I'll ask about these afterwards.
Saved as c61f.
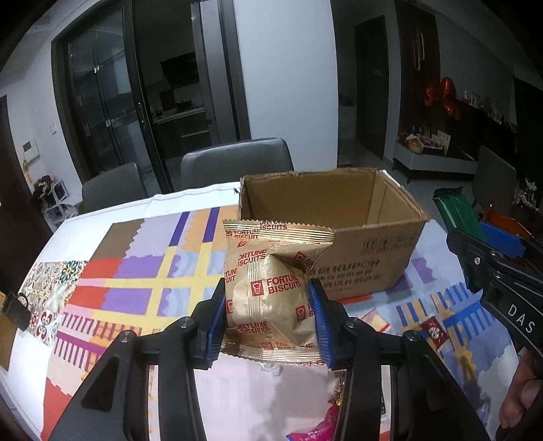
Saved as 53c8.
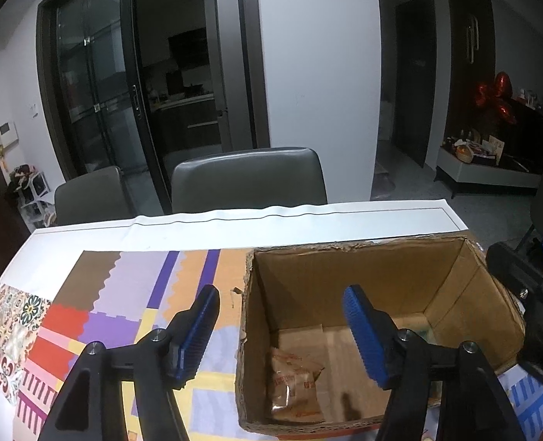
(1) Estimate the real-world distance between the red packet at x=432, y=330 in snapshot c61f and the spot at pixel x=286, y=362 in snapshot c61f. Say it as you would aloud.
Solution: twenty-nine centimetres
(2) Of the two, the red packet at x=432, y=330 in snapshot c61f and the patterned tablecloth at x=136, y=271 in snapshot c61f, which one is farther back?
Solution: the patterned tablecloth
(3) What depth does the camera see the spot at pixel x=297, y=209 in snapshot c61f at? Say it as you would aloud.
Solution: thirty-six centimetres
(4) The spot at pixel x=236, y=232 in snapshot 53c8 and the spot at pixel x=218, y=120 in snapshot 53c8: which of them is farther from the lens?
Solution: the spot at pixel x=218, y=120 in snapshot 53c8
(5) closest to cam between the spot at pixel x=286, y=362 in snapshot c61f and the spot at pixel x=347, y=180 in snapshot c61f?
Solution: the spot at pixel x=286, y=362 in snapshot c61f
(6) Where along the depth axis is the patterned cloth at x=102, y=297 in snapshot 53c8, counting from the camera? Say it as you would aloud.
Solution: thirty-five centimetres
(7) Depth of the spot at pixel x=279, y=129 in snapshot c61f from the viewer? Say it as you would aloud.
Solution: one hundred twenty-four centimetres
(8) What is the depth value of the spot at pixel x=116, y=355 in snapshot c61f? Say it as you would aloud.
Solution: five centimetres
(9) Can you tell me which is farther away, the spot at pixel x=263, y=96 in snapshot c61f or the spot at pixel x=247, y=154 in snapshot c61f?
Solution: the spot at pixel x=263, y=96 in snapshot c61f
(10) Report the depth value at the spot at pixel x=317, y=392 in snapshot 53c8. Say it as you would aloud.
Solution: twenty-one centimetres
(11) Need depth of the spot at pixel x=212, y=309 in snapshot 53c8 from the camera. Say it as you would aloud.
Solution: ten centimetres
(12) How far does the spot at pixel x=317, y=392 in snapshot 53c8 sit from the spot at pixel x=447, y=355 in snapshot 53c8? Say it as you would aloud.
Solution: twenty-one centimetres
